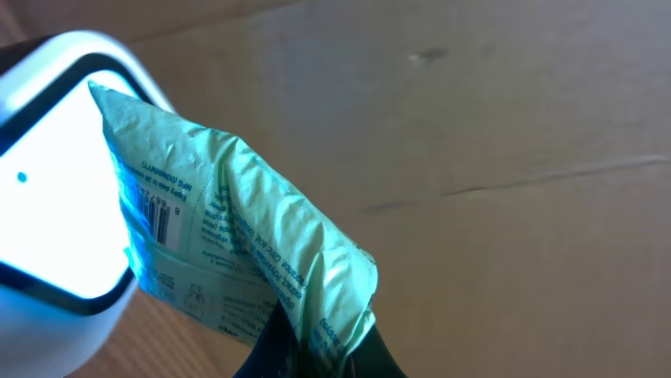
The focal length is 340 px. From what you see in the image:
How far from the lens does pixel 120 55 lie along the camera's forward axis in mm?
132

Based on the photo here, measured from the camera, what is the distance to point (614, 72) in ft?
0.670

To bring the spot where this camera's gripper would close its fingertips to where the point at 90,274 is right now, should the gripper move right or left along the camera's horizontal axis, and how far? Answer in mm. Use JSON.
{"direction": "left", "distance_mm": 90}

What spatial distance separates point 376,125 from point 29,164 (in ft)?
0.587

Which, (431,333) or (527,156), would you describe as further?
(431,333)

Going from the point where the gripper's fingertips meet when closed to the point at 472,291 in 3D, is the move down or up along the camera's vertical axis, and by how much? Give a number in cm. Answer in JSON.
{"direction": "down", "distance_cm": 5.3}

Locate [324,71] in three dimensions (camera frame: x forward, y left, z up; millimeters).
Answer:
(216, 5, 73)

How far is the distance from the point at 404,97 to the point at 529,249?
15.7cm

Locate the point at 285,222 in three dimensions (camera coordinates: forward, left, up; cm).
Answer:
(8.2, 1.1, -0.8)

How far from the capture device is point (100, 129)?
126 millimetres

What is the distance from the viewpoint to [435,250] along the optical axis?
269mm

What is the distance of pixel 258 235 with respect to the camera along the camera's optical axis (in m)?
0.081

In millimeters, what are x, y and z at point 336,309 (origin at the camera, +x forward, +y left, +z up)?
(73, -1, -26)

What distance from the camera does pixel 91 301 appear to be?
0.126 metres

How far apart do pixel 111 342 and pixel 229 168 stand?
18.9 cm

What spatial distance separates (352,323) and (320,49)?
0.180 m

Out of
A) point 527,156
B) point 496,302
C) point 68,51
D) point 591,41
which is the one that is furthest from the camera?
point 496,302

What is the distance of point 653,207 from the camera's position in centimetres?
24.0

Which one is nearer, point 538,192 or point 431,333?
point 538,192

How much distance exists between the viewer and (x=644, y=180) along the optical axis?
232mm

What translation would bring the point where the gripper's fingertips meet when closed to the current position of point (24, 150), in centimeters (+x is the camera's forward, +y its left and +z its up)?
(1.0, 9.5, 4.6)

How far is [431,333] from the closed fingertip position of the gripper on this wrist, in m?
0.250

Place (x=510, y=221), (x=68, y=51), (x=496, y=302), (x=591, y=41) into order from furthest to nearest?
(x=496, y=302) > (x=510, y=221) > (x=591, y=41) > (x=68, y=51)

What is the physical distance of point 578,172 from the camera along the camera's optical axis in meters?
0.233

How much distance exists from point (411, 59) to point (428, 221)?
0.118 meters

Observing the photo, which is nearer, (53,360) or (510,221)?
(53,360)
